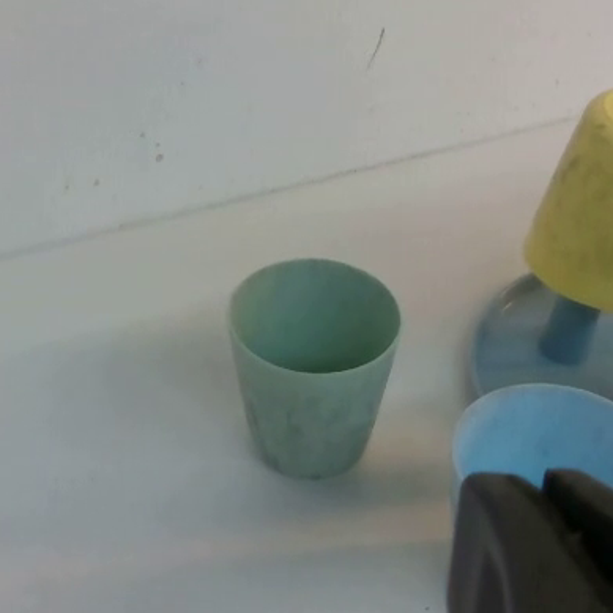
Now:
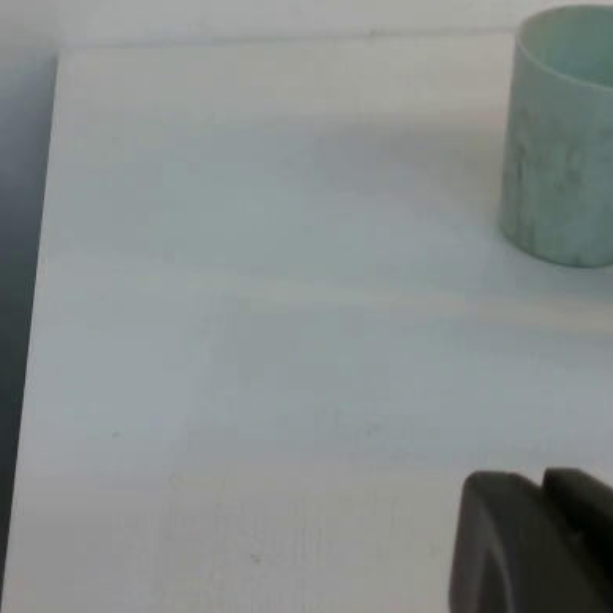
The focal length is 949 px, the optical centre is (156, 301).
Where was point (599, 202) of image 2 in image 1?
[321, 441]
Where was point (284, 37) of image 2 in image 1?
[43, 244]
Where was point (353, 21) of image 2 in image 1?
[102, 220]
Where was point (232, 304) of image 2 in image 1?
[34, 592]
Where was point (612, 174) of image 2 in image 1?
[324, 425]
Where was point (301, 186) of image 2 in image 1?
[80, 430]
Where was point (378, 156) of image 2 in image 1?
[144, 378]
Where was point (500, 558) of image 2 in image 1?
on the gripper
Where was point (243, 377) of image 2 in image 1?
out of view
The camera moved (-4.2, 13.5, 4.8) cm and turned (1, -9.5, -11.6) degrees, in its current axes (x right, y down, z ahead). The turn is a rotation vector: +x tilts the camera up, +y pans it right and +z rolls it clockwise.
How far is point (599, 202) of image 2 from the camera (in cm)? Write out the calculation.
In image 1: (321, 441)
Lens distortion: small
Without the rotation = (321, 441) rotated by (-1, 9.5, 11.6) degrees = (454, 512)
Shift in y = 512 - 202 = 310 px
Pixels from centre = 512 - 301 = 211 px
Depth = (focal length × move down - pixels from centre × move ahead) / shift = (949 × 13.5 - 211 × 4.8) / 310 = (12811.5 - 1012.8) / 310 = 11798.7 / 310 = 38.1 cm
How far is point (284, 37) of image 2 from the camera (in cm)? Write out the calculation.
In image 1: (43, 244)
Lens distortion: small
Without the rotation = (43, 244) rotated by (-1, 9.5, 11.6) degrees = (212, 255)
Shift in y = 255 - 37 = 218 px
Pixels from centre = 255 - 301 = -46 px
Depth = (focal length × move down - pixels from centre × move ahead) / shift = (949 × 13.5 - (-46) × 4.8) / 218 = (12811.5 - (-220.8)) / 218 = 13032.3 / 218 = 59.8 cm
